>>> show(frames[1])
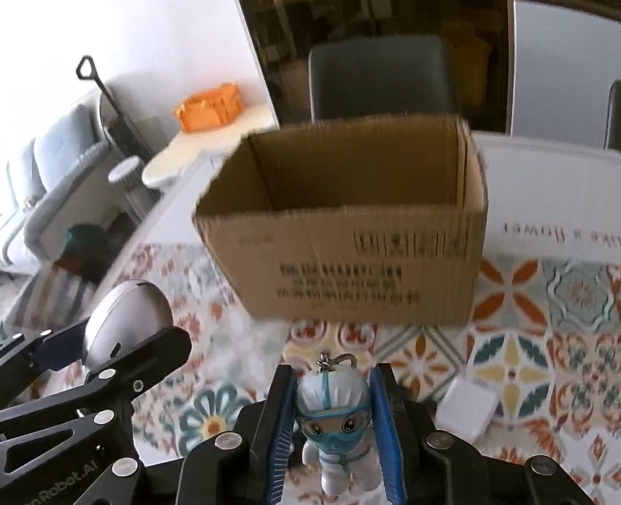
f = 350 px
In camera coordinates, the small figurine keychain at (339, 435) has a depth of 0.094m.
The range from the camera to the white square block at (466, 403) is 0.235m.
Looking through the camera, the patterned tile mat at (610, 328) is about 0.255m away.
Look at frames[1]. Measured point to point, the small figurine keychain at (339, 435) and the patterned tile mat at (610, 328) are 0.343m apart.
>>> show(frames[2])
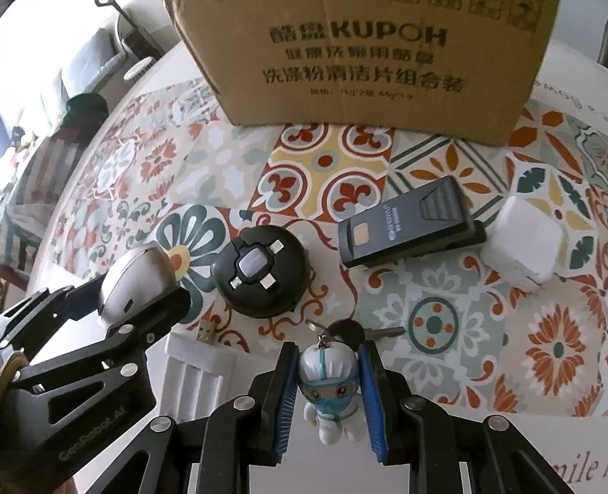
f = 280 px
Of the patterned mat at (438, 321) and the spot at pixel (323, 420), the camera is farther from the patterned mat at (438, 321).
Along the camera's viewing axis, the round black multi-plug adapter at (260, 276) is 0.146m out.
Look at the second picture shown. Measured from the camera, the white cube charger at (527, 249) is 0.115m away.
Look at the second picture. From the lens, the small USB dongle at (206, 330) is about 0.168m away.
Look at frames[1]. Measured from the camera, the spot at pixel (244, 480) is 0.064m away.
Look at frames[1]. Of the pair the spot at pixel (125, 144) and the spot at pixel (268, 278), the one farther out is the spot at pixel (125, 144).
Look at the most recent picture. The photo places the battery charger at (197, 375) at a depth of 0.154m.
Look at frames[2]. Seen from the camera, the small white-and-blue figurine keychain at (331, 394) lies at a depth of 0.092m.
